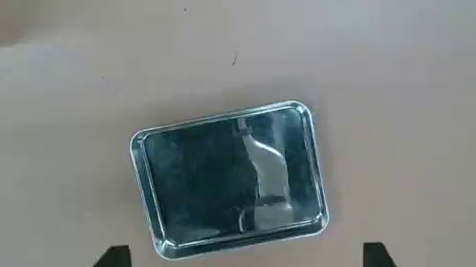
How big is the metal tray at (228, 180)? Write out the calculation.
Actual span ≈ 26.5 cm
Edge pixels: (143, 196), (317, 165)
Span in the image = √((317 − 143)² + (196 − 165)²) = 177 px
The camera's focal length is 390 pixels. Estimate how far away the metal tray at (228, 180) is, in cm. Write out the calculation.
Depth = focal length × actual span ÷ span in the image = 390 × 26.5 ÷ 177 = 58.4 cm
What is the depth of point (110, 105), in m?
0.57
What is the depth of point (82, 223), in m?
0.60
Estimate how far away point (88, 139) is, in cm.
58.2
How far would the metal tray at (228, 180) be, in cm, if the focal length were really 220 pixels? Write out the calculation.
Depth = focal length × actual span ÷ span in the image = 220 × 26.5 ÷ 177 = 32.9 cm
